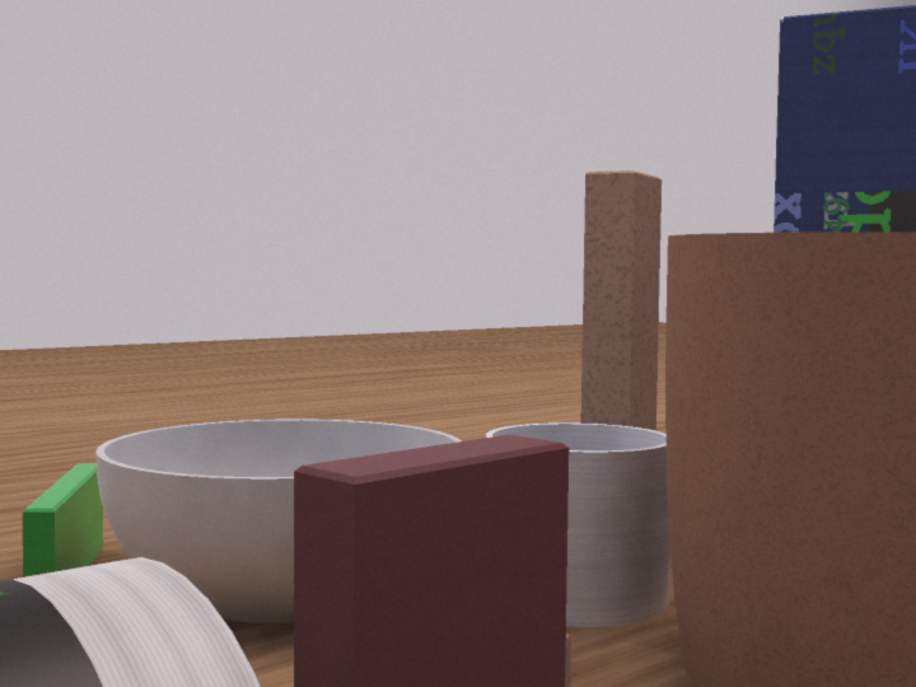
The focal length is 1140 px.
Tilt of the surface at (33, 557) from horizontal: 90°
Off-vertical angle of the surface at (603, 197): 0°
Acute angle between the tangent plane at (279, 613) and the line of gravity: 54°
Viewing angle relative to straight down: 86°
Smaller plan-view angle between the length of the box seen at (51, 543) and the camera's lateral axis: 83°
